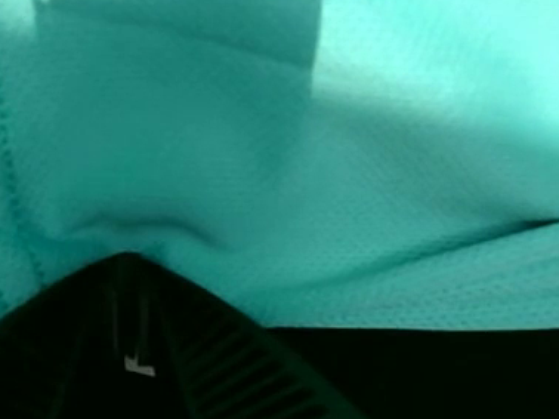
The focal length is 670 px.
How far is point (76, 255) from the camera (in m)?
0.123
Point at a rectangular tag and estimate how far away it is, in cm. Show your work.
Pixel: (178, 14)
Opposite edges: (27, 111), (308, 111)
Size in the image = 308 - 27 = 281 px
Actual size: about 4.7 cm
Depth = focal length * actual size / size in the image = 670 * 4.7 / 281 = 11.2 cm
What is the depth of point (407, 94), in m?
0.114
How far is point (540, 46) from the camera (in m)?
0.115
